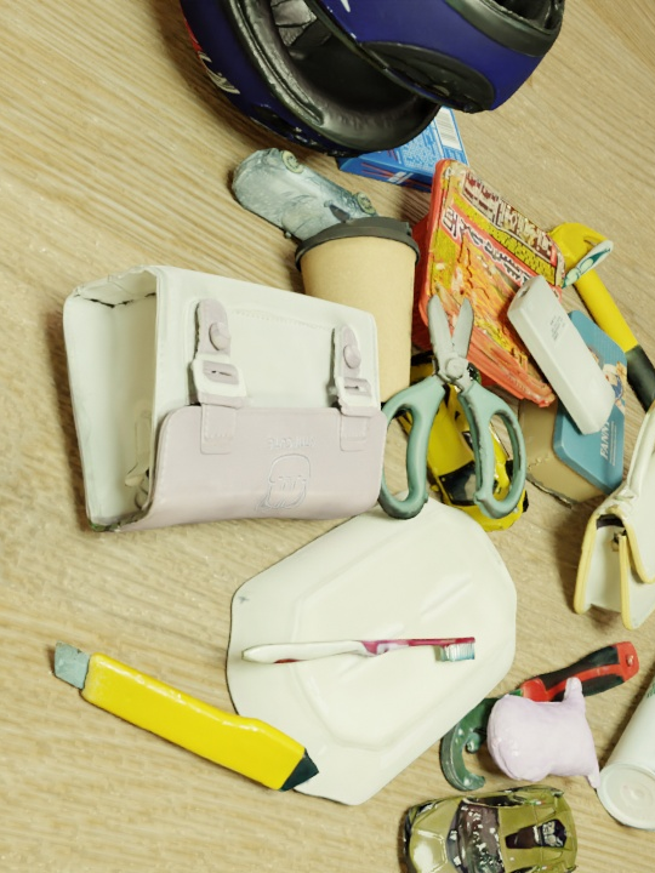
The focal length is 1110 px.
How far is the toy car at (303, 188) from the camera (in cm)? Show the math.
Edge pixels: (254, 151), (366, 217)
True span parallel to the image plane ≈ 9.7 cm
Span in pixels = √((366 − 254)² + (217 − 151)²) = 130 px
Depth = focal length × true span ÷ span in pixels = 1110 × 9.7 ÷ 130 = 82.8 cm
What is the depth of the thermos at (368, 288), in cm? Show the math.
Edge pixels: (382, 216), (382, 401)
True span parallel to the image plane ≈ 13.5 cm
Span in pixels = 401 − 216 = 185 px
Depth = focal length × true span ÷ span in pixels = 1110 × 13.5 ÷ 185 = 81.0 cm
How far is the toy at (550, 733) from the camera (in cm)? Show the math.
Edge pixels: (487, 735), (592, 735)
True span parallel to the image plane ≈ 7.7 cm
Span in pixels = 592 − 487 = 105 px
Depth = focal length × true span ÷ span in pixels = 1110 × 7.7 ÷ 105 = 81.4 cm
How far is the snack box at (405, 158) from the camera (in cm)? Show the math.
Edge pixels: (340, 170), (454, 113)
True span parallel to the image plane ≈ 11.2 cm
Span in pixels = √((454 − 340)² + (170 − 113)²) = 127 px
Depth = focal length × true span ÷ span in pixels = 1110 × 11.2 ÷ 127 = 97.9 cm
